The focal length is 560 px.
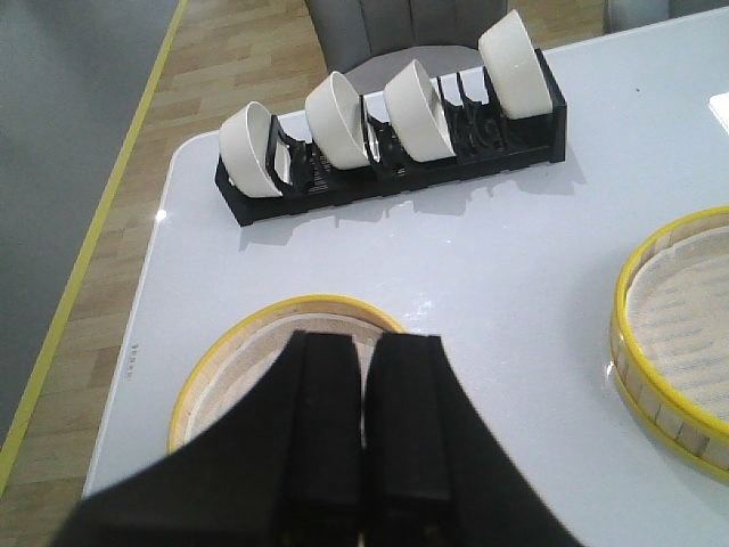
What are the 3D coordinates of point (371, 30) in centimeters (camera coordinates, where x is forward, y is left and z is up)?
(138.8, -1.6, 53.9)

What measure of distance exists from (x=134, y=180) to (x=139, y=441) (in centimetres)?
194.8

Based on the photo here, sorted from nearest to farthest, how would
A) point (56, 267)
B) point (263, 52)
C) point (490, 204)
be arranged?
1. point (490, 204)
2. point (56, 267)
3. point (263, 52)

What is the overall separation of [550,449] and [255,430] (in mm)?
423

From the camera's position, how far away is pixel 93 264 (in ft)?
6.53

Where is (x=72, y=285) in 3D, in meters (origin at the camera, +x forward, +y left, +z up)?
(1.911, 0.995, -0.127)

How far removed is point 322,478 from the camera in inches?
2.93

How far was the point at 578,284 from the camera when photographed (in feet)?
1.76

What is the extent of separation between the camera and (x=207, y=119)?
2479mm

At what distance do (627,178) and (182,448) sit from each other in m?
0.62

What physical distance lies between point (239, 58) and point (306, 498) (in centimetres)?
294.0

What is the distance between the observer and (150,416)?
55.1 centimetres

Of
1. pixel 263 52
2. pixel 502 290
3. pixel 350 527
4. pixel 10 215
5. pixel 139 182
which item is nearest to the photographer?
pixel 350 527

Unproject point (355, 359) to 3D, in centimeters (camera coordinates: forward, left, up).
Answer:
(10.5, 0.2, -2.1)

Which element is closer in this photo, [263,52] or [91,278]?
[91,278]

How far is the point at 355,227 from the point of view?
2.157 feet

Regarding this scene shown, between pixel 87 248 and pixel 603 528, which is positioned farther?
pixel 87 248

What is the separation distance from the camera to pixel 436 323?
547 mm

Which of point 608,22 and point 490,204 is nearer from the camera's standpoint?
point 490,204

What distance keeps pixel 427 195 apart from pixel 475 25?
81.5 cm

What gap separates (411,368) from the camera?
100 millimetres

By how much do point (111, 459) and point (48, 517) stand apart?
110.8 centimetres

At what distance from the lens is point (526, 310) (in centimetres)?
53.2
